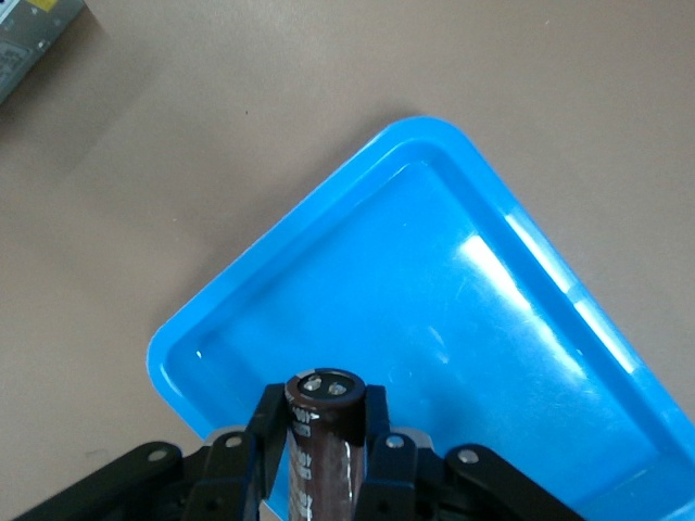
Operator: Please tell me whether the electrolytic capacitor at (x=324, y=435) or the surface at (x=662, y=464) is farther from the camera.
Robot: surface at (x=662, y=464)
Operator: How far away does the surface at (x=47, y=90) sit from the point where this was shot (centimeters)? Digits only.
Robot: 28.3
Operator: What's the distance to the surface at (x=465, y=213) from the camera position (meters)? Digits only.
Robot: 0.278
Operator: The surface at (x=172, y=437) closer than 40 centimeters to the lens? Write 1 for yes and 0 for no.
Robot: 1
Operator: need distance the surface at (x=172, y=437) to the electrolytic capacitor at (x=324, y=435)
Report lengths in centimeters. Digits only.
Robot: 24.6
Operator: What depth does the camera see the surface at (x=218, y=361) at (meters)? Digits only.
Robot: 0.311
